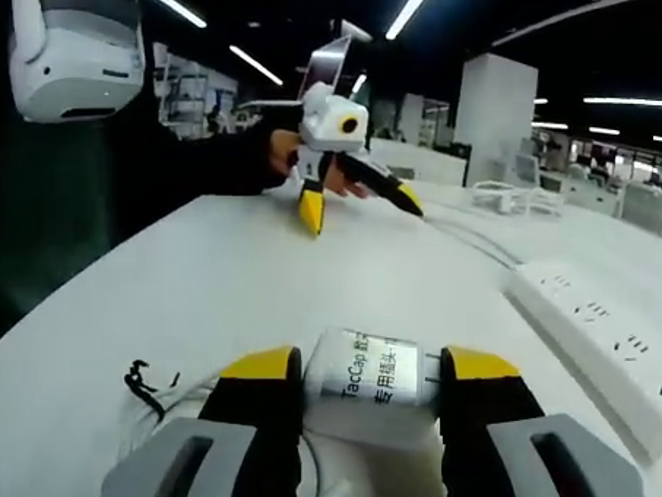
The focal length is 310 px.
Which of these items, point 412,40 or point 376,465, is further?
point 412,40

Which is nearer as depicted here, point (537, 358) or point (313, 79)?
point (537, 358)

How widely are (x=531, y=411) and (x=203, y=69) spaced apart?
539.1 cm

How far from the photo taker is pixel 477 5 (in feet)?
8.628

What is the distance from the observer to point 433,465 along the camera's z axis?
0.099 metres

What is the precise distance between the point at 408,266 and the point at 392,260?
0.018 metres

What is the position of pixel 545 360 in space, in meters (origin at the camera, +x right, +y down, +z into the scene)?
(0.141, 0.081, 0.162)

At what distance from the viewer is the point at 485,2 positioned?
2.477m

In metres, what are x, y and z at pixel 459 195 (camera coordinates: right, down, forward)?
(0.295, -0.121, 0.662)

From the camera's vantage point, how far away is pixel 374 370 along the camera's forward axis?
104mm

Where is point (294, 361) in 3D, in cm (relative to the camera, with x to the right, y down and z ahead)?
(-1.3, 3.9, 10.2)

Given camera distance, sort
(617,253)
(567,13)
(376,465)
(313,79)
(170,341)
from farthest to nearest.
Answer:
(567,13), (313,79), (617,253), (170,341), (376,465)

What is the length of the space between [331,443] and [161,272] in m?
0.174

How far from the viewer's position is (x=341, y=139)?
0.354 m

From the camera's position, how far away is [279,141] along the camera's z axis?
409 mm

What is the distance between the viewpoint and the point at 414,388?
9.8 cm

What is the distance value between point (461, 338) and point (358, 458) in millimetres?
118

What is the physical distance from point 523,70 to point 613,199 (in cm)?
317.3

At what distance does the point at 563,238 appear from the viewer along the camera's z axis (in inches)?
16.01

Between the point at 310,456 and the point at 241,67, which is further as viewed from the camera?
the point at 241,67

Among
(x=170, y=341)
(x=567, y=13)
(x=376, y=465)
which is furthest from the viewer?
(x=567, y=13)

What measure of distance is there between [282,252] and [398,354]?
189 mm

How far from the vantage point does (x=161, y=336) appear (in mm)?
150
